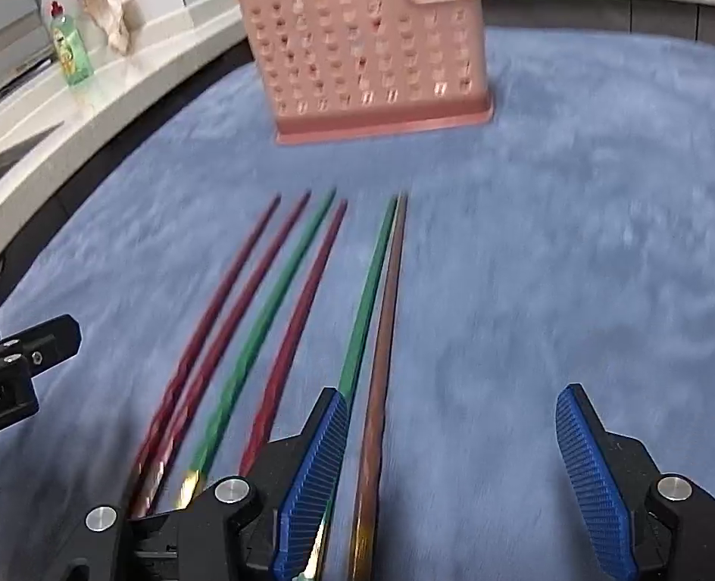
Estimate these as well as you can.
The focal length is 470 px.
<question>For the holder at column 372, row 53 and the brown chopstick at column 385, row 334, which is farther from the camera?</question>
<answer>The holder.</answer>
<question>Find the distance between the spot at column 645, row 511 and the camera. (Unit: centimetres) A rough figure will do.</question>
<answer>About 6 cm.</answer>
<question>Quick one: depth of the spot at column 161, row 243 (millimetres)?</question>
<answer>About 330 mm.</answer>
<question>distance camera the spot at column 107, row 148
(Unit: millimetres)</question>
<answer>About 538 mm.</answer>
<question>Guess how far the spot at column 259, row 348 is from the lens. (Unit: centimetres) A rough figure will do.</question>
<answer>About 23 cm.</answer>
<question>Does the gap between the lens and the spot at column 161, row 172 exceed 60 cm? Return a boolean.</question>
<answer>False</answer>
